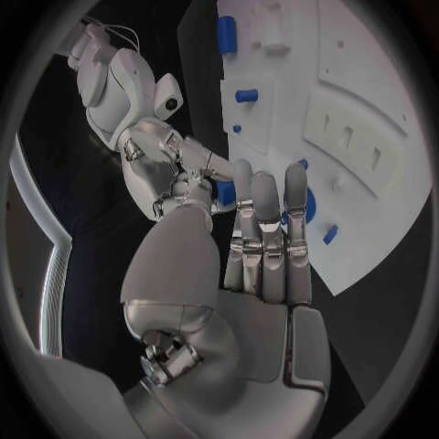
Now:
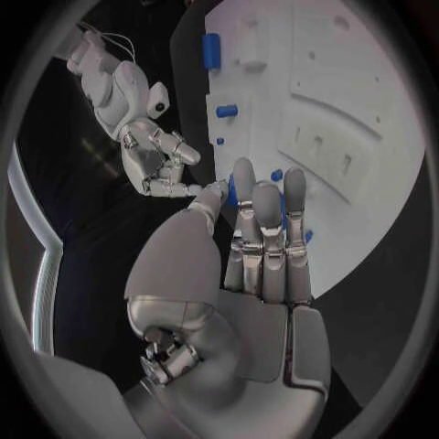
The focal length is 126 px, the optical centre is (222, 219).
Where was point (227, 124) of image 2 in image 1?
[245, 111]
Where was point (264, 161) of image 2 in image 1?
[288, 150]
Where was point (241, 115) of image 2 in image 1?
[262, 101]
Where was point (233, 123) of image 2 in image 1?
[252, 110]
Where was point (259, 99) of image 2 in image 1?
[282, 84]
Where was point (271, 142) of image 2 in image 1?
[295, 130]
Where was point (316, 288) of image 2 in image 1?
[336, 285]
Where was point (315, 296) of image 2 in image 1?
[334, 293]
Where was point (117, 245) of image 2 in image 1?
[127, 239]
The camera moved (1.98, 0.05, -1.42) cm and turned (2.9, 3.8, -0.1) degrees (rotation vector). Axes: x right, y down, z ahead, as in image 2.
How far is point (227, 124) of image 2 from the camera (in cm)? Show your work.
In image 1: (245, 111)
Lens distortion: too large to triangulate
Depth ~ 22.7 cm
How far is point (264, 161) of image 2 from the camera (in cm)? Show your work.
In image 1: (288, 150)
Lens distortion: too large to triangulate
Depth ~ 19.1 cm
